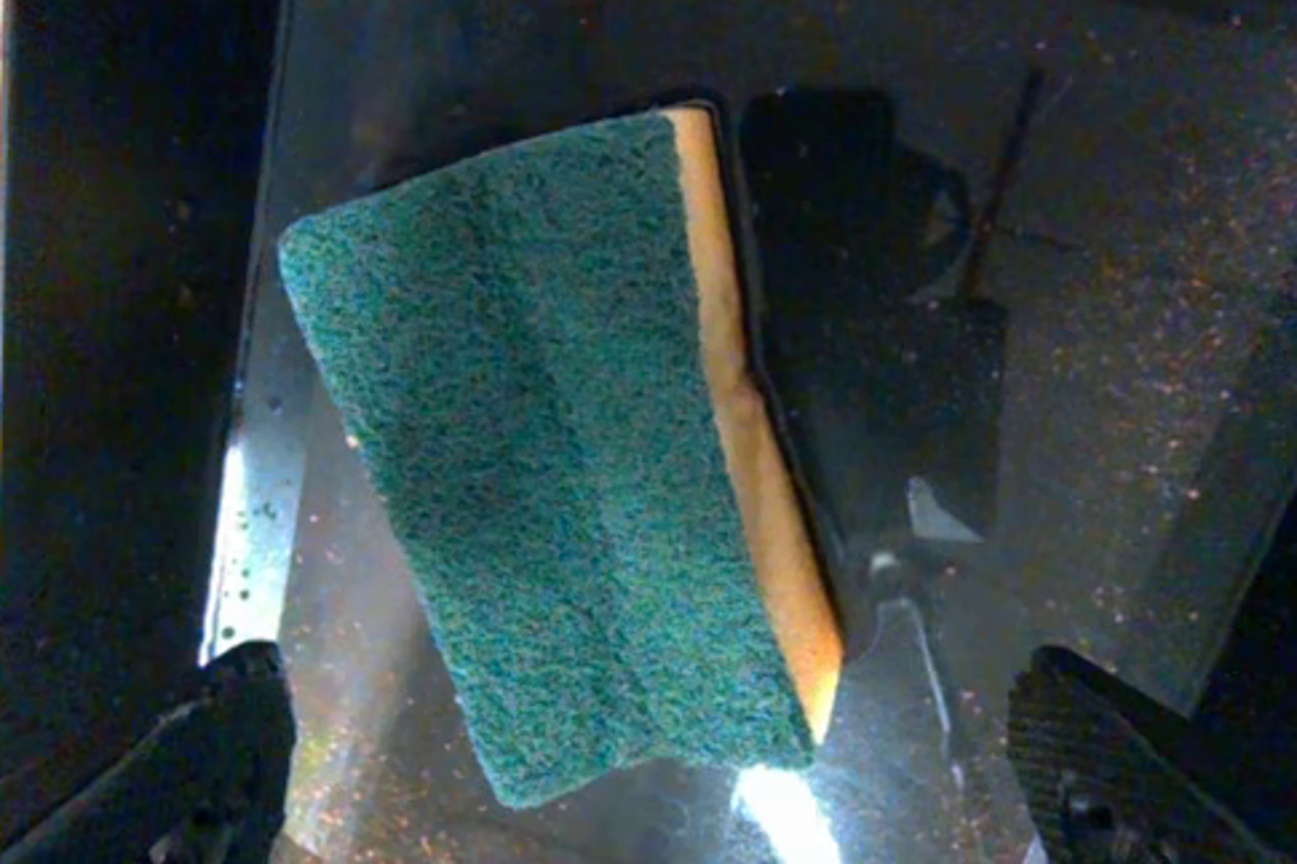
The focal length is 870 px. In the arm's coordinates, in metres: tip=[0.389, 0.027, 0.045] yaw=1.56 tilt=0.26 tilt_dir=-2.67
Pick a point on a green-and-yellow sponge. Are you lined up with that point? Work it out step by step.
Green-and-yellow sponge: at (552, 461)
Going straight down, the gripper lands at: (663, 609)
Error right in the picture ≈ -0.015 m
Error up in the picture ≈ 0.020 m
Picture right, in the arm's axes = (cos(yaw), sin(yaw)) = (cos(1.56), sin(1.56)) = (0.011, 1.000)
Picture up, in the arm's axes = (-sin(yaw), cos(yaw)) = (-1.000, 0.011)
Move = error right × picture right + error up × picture up = -0.015 × (0.011, 1.000) + 0.020 × (-1.000, 0.011) = (-0.020, -0.015) m
New position = tip + move = (0.389, 0.027) + (-0.020, -0.015) = (0.369, 0.012) m
Length of the move = √((-0.020)² + (-0.015)²) = 0.025 m
Lined up (within 0.02 m)? 0.025 ≥ 0.02, so no
